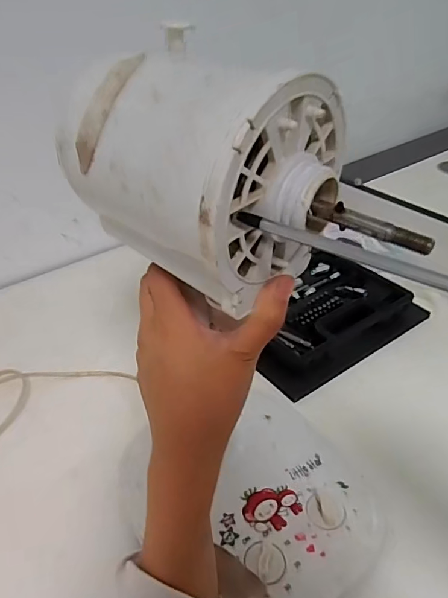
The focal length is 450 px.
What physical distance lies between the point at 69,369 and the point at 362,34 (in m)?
1.350

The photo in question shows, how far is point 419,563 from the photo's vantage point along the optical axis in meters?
0.370

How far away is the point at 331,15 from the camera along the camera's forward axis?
1369 millimetres

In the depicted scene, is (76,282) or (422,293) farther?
(76,282)

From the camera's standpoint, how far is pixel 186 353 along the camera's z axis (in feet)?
0.831

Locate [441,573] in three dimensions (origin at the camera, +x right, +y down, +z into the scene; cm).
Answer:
(17.7, 22.4, 36.3)

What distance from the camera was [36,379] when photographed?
0.527 meters

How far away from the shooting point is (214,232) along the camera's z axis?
188mm

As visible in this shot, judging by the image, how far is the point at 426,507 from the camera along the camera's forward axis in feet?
1.363

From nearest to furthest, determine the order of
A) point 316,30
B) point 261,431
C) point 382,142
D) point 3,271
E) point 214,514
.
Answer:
point 214,514
point 261,431
point 3,271
point 316,30
point 382,142

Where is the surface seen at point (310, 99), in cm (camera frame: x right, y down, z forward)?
(3.7, -8.5, 20.2)

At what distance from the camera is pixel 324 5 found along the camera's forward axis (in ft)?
4.441

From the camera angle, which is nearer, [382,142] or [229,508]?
[229,508]

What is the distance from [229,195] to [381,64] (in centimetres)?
149.3

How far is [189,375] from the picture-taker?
0.823 feet

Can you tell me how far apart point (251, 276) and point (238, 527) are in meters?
0.224

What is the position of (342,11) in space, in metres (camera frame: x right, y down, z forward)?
(0.337, -0.822, 1.369)

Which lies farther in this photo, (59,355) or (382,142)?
(382,142)

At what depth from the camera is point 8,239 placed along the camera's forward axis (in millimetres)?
681

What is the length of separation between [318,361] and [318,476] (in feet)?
0.549

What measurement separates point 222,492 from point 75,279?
46.5cm

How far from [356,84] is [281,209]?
1.462 meters

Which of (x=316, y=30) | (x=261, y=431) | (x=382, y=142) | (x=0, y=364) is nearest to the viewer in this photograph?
(x=261, y=431)
